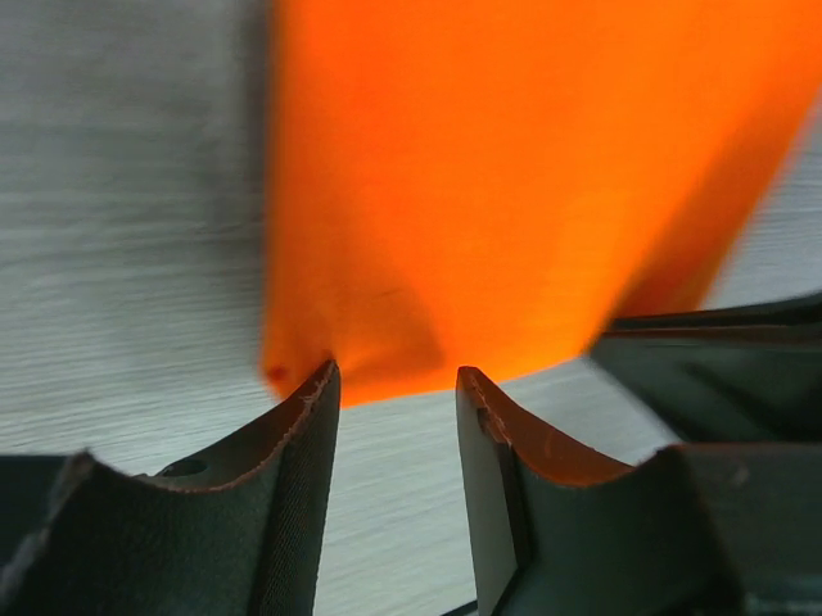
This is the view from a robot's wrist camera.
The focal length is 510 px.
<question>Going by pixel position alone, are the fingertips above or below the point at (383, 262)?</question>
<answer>below</answer>
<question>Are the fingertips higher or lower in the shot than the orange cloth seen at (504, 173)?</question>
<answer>lower</answer>
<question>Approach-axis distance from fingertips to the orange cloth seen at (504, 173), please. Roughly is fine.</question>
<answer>4 centimeters</answer>
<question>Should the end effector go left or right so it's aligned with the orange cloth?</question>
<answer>right</answer>
